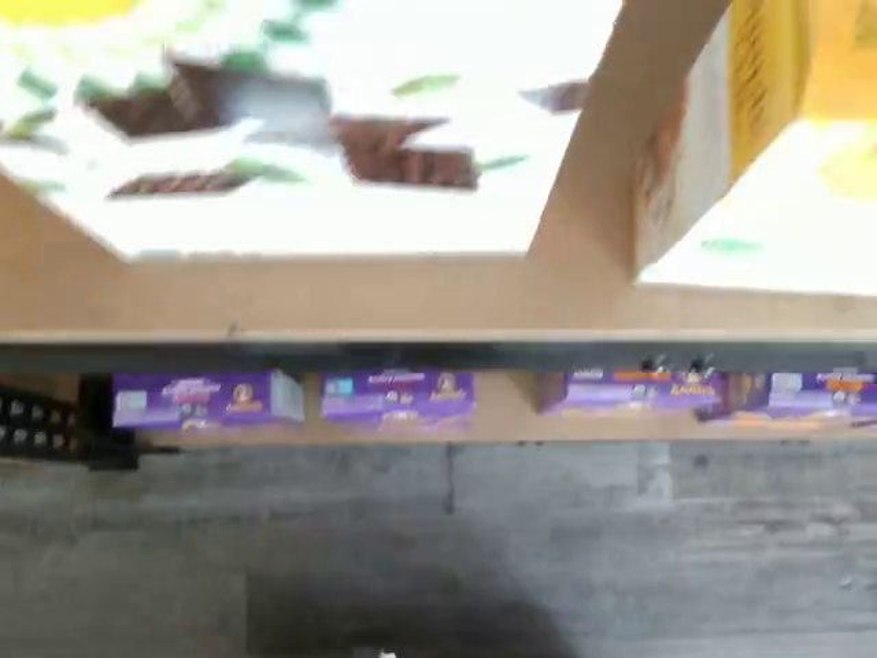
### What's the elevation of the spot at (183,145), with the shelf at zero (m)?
0.101 m

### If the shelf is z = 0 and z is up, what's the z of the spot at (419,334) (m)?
0.000 m

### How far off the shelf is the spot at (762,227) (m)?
0.071 m

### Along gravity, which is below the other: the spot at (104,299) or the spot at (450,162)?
The spot at (104,299)

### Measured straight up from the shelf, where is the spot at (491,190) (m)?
0.067 m

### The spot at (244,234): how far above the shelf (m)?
0.031 m

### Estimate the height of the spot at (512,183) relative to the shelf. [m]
0.071 m

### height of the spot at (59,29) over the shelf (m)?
0.151 m

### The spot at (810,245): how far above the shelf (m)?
0.056 m

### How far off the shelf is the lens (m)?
0.289 m

